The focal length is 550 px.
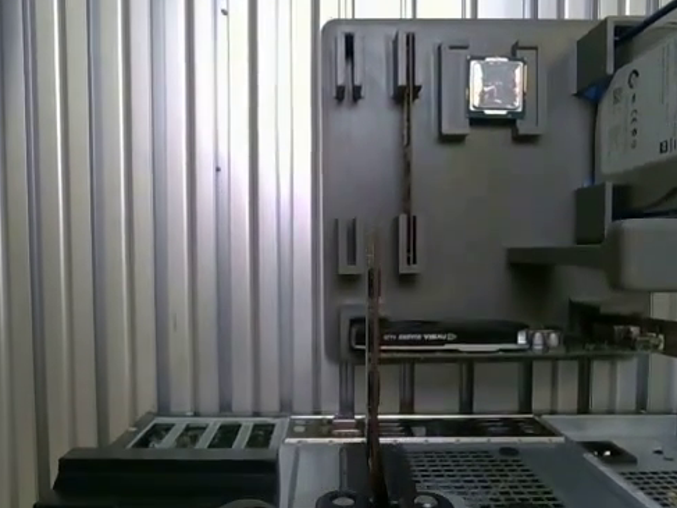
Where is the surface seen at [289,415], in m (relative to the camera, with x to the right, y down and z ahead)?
(-0.031, 0.104, 0.346)

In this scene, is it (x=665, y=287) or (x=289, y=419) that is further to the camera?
(x=289, y=419)

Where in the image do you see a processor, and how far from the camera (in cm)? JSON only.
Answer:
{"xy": [498, 86], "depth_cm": 33.8}

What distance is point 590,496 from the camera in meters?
0.231

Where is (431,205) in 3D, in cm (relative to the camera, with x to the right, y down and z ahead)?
(5.8, -3.0, 34.8)

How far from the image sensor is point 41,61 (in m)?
0.348

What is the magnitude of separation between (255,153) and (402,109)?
0.096m

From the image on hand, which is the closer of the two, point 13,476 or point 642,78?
point 642,78

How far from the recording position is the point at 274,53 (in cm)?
35.3

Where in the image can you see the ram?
(374, 368)

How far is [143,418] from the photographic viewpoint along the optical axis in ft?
1.104

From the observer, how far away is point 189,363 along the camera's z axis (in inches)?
13.71

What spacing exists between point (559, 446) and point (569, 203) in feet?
0.491

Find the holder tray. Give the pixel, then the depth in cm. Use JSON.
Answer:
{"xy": [471, 202], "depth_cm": 34.9}

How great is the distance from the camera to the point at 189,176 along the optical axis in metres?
0.350

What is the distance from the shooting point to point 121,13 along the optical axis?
350 millimetres

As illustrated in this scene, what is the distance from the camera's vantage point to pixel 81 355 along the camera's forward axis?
346 millimetres

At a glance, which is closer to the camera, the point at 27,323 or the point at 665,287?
the point at 665,287

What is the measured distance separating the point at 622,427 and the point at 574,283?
0.099 meters

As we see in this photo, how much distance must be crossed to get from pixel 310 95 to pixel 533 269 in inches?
7.03
